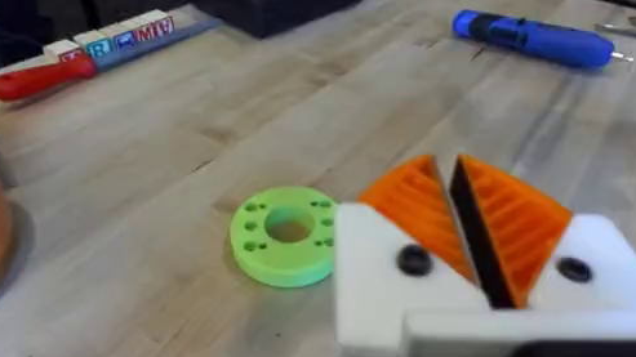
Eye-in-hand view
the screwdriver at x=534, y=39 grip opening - 4.7 cm
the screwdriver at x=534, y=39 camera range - 61.7 cm
